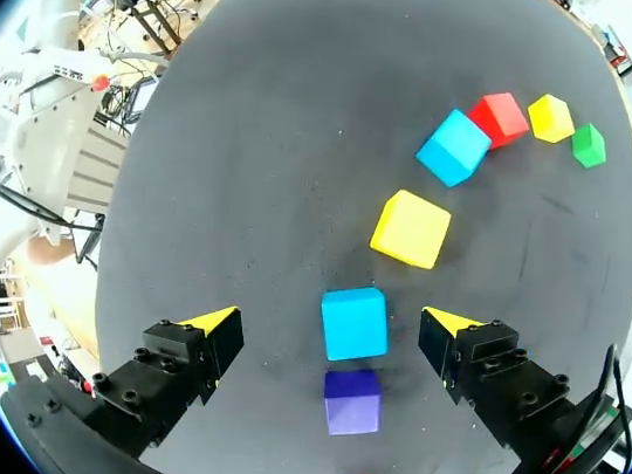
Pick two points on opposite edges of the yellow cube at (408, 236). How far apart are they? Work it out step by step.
Physical size ≈ 3.1 cm
Edges: (399, 260), (424, 199)
Apparent size = √((424 − 399)² + (260 − 199)²) = 66 px
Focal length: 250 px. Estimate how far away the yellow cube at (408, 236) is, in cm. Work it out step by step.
Depth = focal length × physical size / apparent size = 250 × 3.1 / 66 = 11.7 cm
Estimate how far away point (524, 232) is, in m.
0.141
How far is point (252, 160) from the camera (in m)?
0.145
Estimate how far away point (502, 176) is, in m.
0.144
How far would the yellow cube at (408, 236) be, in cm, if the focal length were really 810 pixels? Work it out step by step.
Depth = focal length × physical size / apparent size = 810 × 3.1 / 66 = 38.0 cm
